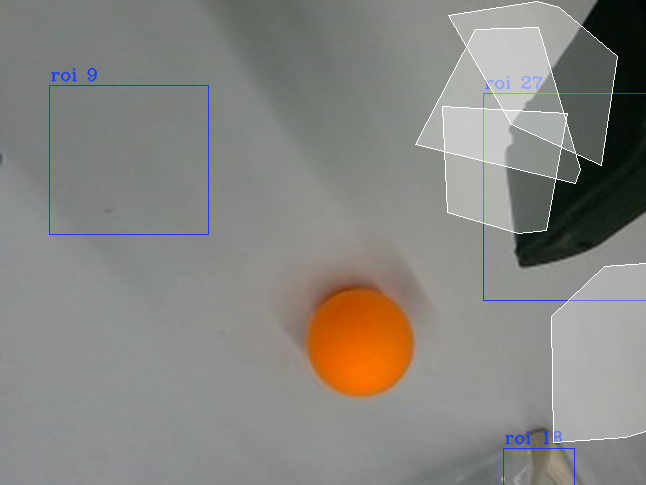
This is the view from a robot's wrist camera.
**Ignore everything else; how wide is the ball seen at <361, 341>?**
39mm

